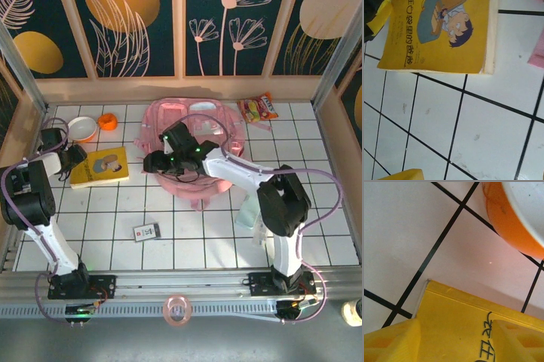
Prompt: To reach the book located at 441,19, how far do I go left or right, up or down, forward or back, in cm? No need to be exact.
Response: left: 5 centimetres; up: 5 centimetres; forward: 22 centimetres

